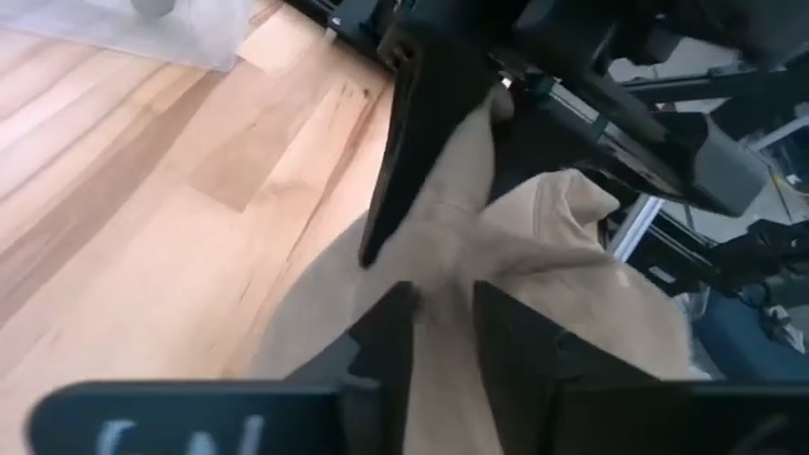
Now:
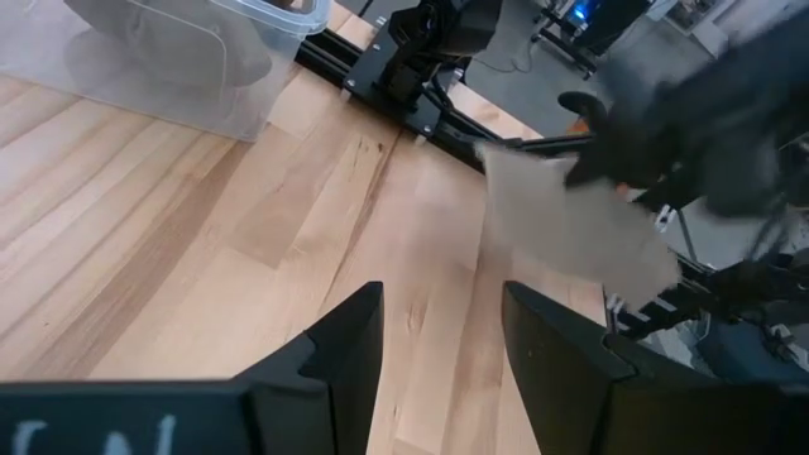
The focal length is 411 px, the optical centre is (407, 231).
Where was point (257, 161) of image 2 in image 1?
[226, 97]
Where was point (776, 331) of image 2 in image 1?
[773, 313]
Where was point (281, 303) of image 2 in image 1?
[244, 248]
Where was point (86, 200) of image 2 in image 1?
[23, 124]
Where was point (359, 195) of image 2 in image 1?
[340, 141]
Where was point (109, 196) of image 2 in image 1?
[51, 122]
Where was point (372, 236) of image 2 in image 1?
[351, 185]
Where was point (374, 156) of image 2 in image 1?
[359, 101]
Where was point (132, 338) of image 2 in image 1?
[70, 275]
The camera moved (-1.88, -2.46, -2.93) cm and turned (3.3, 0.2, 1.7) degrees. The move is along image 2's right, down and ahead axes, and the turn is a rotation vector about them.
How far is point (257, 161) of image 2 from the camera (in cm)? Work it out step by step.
Same point in image 1: (226, 97)
Lens distortion: small
Without the rotation = (226, 97) rotated by (-3.3, -0.2, -1.7) degrees = (224, 128)
Parallax in x = 224 - 257 = -33 px
Pixels from centre = 224 - 407 = -183 px
Depth = (focal length * move right - pixels from centre * move ahead) / parallax = (411 * (-1.88) - (-183) * (-2.93)) / (-33) = (-772.68 - 536.19) / (-33) = -1308.87 / (-33) = 39.7 cm
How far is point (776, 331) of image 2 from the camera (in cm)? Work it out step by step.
Same point in image 1: (773, 313)
Lens distortion: small
Without the rotation = (773, 313) rotated by (-3.3, -0.2, -1.7) degrees = (778, 327)
Parallax in y = 327 - 331 = -4 px, too small to triangulate
Depth: about 136.2 cm
